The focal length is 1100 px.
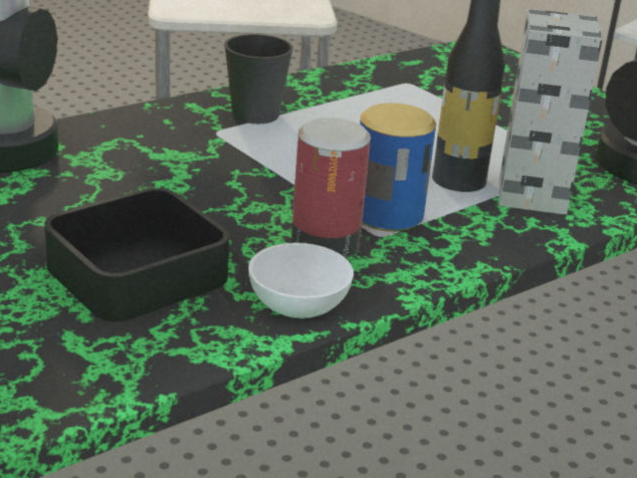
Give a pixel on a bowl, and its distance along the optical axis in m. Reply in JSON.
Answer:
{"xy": [300, 279], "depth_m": 0.991}

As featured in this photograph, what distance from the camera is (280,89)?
1.28 metres

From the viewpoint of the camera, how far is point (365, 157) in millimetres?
998

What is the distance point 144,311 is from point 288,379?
0.14m

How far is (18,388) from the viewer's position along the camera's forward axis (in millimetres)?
843

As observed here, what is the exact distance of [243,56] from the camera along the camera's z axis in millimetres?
1247

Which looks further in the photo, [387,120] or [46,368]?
[387,120]

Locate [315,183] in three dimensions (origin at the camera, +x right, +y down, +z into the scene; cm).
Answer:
(-0.3, -5.0, 99.5)

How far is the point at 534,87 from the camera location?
1090 millimetres

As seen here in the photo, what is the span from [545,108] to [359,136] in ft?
0.73

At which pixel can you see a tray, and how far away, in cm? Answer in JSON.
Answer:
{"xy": [133, 245], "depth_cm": 103.2}

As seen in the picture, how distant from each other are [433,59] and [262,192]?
0.48m

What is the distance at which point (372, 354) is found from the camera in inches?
88.06

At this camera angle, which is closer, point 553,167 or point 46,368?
point 46,368

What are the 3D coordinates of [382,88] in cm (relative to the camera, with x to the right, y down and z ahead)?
(8.3, -19.5, 142.5)

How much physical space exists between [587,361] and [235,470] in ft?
2.61

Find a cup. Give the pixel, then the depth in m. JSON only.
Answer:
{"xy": [257, 76], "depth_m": 1.258}

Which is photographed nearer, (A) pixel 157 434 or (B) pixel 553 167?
(B) pixel 553 167

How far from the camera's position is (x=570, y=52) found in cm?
106.8

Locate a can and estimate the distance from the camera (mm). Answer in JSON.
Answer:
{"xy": [397, 165], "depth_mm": 1054}

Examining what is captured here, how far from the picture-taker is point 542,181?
3.734ft
